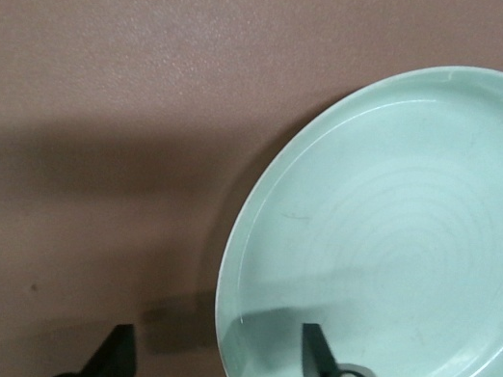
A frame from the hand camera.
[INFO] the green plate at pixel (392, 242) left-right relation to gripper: Right
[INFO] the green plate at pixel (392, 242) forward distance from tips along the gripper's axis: 0.005 m
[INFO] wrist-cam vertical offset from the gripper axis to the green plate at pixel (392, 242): Up 0.042 m
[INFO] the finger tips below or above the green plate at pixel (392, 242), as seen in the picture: Below
